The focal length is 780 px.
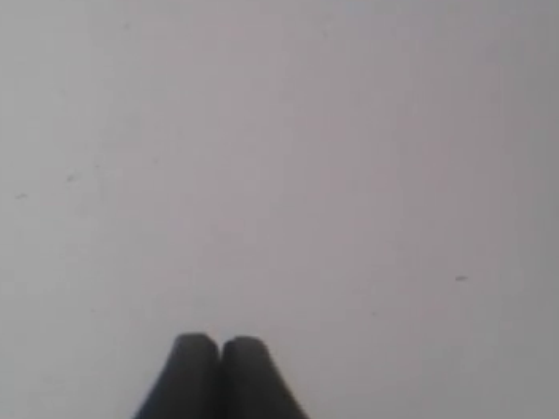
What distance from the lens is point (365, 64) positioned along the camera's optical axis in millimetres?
405

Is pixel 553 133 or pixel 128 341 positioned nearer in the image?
pixel 128 341

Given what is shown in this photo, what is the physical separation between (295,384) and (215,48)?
174 millimetres

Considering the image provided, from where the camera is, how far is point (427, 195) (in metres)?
0.382

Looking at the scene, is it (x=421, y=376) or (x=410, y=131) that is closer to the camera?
(x=421, y=376)

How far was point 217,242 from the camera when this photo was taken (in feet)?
1.200

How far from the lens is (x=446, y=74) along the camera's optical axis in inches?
15.99

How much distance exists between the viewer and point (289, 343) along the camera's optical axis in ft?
1.152

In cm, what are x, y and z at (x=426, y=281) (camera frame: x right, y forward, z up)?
(6.7, 36.6, -3.3)

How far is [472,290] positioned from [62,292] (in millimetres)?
187

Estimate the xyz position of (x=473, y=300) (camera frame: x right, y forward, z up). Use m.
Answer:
(0.087, 0.365, -0.041)

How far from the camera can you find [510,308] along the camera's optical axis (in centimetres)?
36.5

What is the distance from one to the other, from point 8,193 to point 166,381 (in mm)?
291

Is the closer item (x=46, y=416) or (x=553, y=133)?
(x=46, y=416)

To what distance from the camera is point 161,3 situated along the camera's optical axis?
1.347 ft

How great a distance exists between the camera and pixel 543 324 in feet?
1.193

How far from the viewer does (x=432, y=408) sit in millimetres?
346

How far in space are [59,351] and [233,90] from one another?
6.03 inches

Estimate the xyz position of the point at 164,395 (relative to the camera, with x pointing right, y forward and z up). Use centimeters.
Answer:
(-1.4, 9.7, -2.3)

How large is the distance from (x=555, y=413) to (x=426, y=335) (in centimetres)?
6.2

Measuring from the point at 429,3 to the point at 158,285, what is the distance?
8.08 inches
